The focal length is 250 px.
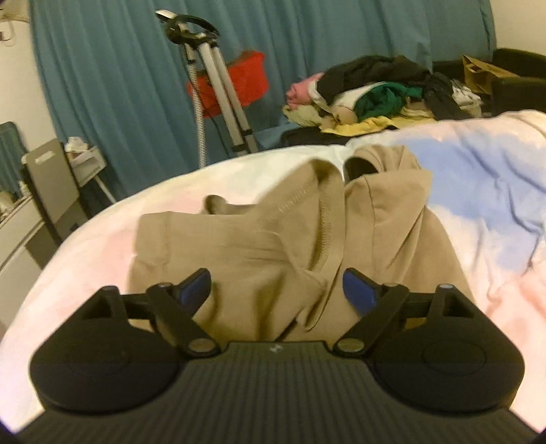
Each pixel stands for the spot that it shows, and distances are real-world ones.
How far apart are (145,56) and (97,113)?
49.6 centimetres

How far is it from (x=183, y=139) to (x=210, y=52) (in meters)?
0.798

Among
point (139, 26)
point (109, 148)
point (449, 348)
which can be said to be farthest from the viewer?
point (109, 148)

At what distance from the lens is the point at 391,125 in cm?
83.4

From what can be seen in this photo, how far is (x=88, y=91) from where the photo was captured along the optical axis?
115.1 cm

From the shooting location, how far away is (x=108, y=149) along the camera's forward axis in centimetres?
137.6

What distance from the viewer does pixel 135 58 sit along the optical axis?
1.093 m

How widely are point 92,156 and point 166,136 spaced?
0.554 meters

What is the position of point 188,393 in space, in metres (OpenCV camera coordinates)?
(-0.020, 0.039, 0.045)

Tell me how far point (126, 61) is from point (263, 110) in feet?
2.987

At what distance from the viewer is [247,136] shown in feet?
2.915

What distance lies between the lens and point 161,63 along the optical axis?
113.4 cm

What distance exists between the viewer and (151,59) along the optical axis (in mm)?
1115

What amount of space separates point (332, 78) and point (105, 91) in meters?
1.355

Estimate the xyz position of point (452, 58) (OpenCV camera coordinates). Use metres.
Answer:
(0.993, -0.905, 0.975)

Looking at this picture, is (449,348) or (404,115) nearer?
(449,348)

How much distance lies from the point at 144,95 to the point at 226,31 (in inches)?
23.93

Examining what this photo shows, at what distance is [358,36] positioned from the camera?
0.986 metres

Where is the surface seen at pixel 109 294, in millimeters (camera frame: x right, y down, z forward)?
(-59, 27, 72)

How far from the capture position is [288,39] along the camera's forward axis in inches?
41.00

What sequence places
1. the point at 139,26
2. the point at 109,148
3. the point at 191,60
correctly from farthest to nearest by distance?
the point at 109,148 → the point at 139,26 → the point at 191,60

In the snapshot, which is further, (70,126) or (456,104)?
(70,126)

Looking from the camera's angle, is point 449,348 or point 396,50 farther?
point 396,50
